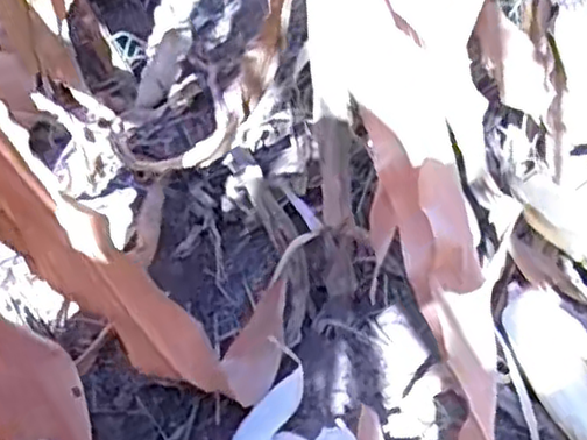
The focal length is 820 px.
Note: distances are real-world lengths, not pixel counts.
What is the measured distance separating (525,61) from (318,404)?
0.418 meters

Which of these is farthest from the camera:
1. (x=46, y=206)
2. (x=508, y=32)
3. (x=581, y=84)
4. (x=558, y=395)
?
(x=581, y=84)

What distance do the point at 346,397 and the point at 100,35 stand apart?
0.630m

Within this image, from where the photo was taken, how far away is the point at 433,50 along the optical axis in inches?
24.81

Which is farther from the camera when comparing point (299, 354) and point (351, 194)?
point (299, 354)

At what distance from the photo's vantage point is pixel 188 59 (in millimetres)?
1217

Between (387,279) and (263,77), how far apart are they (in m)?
0.309

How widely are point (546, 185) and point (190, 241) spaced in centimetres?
40.1

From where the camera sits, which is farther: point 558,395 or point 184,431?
point 184,431

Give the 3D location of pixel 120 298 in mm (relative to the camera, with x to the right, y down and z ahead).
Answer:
(-137, 63, 657)

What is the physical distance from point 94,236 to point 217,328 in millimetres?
362

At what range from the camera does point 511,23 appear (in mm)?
837

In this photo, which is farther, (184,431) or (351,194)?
(184,431)

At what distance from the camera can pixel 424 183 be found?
0.522 meters

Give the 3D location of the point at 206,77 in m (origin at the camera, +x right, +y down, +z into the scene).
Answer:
(-0.120, -0.197, 1.150)

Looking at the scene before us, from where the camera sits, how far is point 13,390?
53.0 cm

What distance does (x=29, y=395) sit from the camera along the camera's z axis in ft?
1.744

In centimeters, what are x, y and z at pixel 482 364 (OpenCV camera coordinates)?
(13.8, 10.6, 59.6)

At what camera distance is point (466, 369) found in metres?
0.598

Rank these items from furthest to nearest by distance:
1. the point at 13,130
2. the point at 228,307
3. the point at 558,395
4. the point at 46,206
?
the point at 228,307
the point at 558,395
the point at 46,206
the point at 13,130

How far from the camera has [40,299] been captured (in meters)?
0.945

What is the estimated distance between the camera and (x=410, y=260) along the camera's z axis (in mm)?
584

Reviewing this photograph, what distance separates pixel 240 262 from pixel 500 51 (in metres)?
0.365
